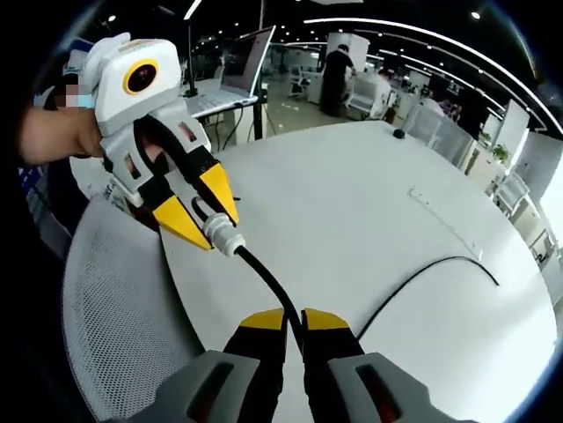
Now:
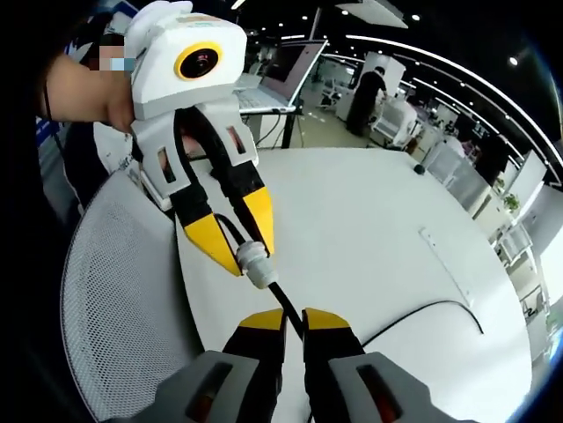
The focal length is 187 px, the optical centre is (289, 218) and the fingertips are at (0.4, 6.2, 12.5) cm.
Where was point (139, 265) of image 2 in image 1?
[130, 278]
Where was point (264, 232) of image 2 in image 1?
[224, 202]
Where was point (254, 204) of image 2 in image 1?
[211, 179]
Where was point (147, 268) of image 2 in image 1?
[138, 280]
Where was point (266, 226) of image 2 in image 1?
[226, 196]
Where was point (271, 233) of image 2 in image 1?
[231, 202]
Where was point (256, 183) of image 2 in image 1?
[209, 161]
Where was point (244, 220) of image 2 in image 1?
[205, 197]
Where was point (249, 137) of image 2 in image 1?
[198, 127]
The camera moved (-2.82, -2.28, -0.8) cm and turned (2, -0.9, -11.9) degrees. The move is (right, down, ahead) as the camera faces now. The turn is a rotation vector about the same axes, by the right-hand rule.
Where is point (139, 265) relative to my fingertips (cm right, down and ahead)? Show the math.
In image 1: (130, 278)
Lens distortion: too large to triangulate
Estimated depth ≈ 20.4 cm
Right of the camera ≈ -22.2 cm
Down from the camera ≈ 7.0 cm
From the fingertips = (right, down, depth) − fingertips = (-22.2, 7.0, 20.4) − (0.4, 6.2, 12.5) = (-22.6, 0.8, 7.9) cm
Between the fingers? no
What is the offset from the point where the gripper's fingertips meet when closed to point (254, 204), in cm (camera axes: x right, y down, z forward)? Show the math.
In image 1: (211, 179)
Lens distortion: too large to triangulate
Estimated depth ≈ 13.1 cm
Right of the camera = (x − centre x) × depth ÷ focal length = (254 − 289) × 13.1 ÷ 187 = -2.5 cm
Down from the camera = (y − centre y) × depth ÷ focal length = (204 − 218) × 13.1 ÷ 187 = -1.0 cm
From the fingertips = (right, down, depth) − fingertips = (-2.5, -1.0, 13.1) − (0.4, 6.2, 12.5) = (-2.9, -7.2, 0.6) cm
Between the fingers? no
